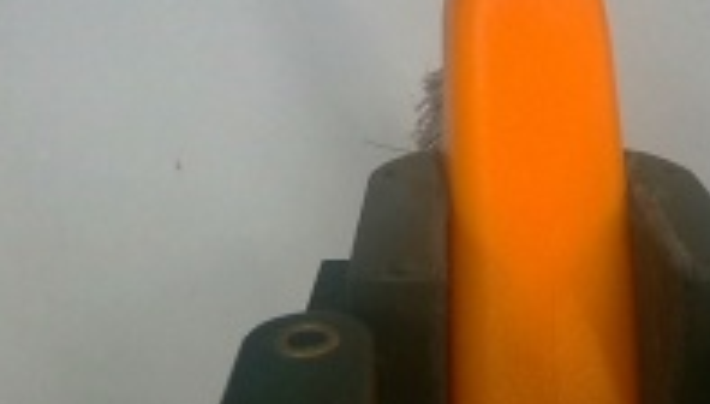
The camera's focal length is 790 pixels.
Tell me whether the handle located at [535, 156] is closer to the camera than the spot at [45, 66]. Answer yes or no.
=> Yes
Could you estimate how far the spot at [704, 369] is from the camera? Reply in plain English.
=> Estimated at 72 mm.
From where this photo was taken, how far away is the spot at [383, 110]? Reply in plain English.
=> Somewhere near 222 mm.
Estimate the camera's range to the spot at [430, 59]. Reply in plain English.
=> 227 mm or so.
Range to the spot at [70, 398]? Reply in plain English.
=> Looks like 195 mm.
